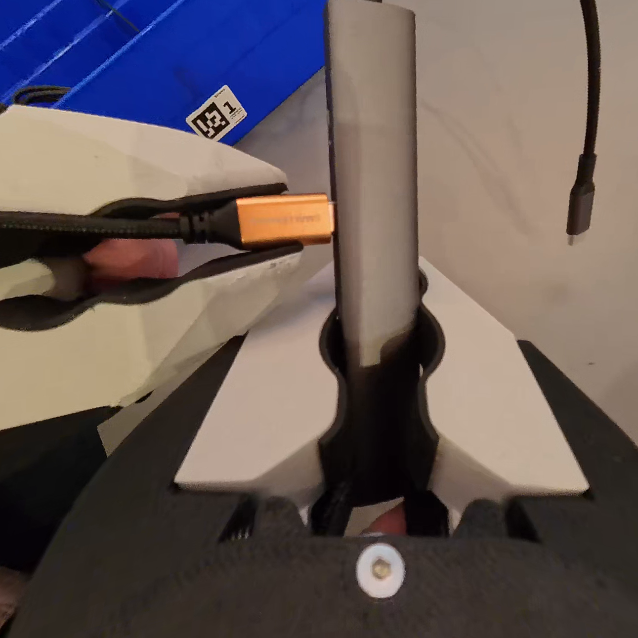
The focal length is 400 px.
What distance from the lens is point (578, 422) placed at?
6.8cm

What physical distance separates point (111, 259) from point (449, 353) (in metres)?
0.11

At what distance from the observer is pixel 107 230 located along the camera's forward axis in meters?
0.09

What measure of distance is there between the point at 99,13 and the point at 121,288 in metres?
0.43

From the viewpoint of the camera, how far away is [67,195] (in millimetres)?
92

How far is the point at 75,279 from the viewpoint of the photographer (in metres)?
0.13

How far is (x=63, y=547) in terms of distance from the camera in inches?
2.49

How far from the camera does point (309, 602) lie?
4.9 centimetres

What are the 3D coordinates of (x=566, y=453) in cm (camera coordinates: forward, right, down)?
(6.4, 4.3, 2.3)

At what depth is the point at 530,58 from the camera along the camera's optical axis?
0.25 metres

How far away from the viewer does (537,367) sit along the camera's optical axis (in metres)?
0.08

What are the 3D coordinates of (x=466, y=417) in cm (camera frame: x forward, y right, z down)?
(7.2, 2.8, 1.8)

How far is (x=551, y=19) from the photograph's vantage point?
0.25m

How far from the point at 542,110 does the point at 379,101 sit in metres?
0.22

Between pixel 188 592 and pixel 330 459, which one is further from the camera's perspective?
pixel 330 459

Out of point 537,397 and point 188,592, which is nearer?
point 188,592

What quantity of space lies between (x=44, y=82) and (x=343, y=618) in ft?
1.66

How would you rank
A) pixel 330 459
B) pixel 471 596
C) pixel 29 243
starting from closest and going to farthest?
pixel 471 596, pixel 330 459, pixel 29 243

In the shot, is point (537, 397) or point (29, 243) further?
point (29, 243)

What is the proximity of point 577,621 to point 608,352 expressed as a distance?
0.582 feet

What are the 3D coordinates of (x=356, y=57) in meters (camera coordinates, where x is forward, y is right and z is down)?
(0.085, 0.009, -0.058)

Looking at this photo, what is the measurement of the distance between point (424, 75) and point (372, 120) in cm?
25.2

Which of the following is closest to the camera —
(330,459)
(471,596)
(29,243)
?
(471,596)
